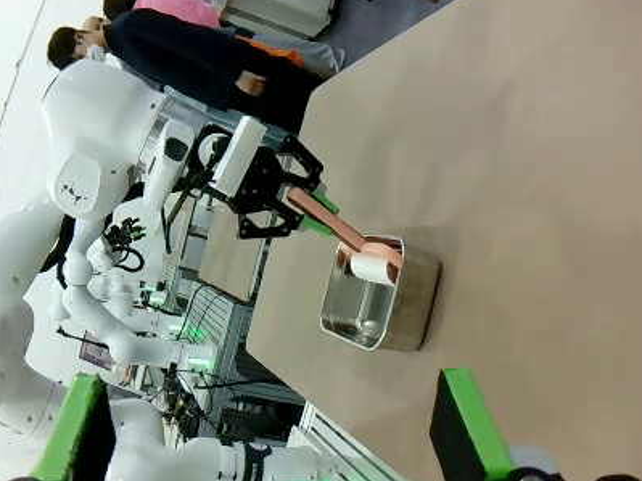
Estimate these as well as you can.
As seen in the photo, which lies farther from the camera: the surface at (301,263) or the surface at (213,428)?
The surface at (213,428)
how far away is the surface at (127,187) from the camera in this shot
25.2 in
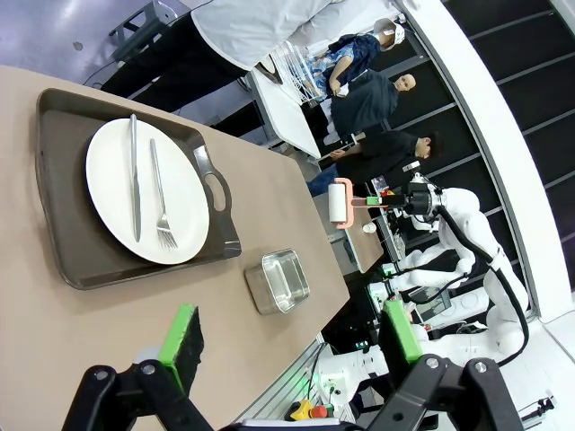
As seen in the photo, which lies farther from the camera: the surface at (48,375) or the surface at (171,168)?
The surface at (171,168)
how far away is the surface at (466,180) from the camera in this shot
154.8 in
